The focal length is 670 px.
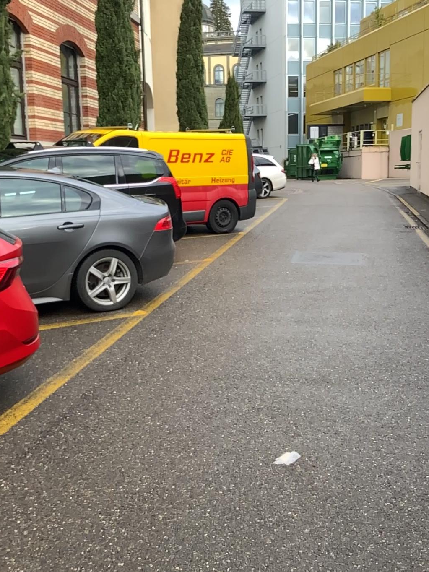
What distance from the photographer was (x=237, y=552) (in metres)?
2.64

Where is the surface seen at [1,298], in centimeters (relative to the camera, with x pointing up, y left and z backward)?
(-7, 123, -392)

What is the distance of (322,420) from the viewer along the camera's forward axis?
12.8 feet

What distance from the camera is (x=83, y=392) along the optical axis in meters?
4.39

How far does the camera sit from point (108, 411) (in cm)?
407

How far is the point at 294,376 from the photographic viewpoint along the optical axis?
462cm

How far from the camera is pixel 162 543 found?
2713mm

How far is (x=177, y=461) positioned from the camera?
3420mm

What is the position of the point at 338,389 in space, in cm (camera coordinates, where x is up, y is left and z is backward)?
(-68, -81, -438)

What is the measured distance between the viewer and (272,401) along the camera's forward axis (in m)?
4.21

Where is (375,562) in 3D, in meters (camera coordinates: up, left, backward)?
(-1.06, -0.62, -2.58)

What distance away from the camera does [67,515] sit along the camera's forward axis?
9.62ft
